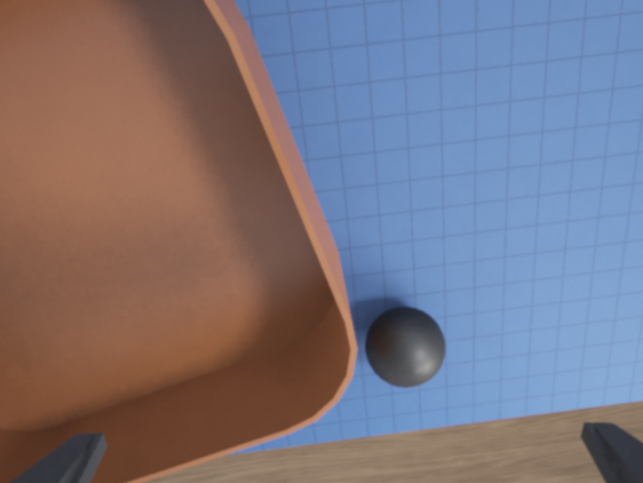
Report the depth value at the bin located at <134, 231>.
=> approx. 25.3cm
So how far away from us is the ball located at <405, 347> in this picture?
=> approx. 24.8cm
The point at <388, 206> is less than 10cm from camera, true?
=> no
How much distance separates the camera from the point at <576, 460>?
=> approx. 153.5cm
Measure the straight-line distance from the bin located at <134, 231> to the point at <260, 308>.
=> approx. 7.1cm
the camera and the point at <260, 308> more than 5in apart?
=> yes
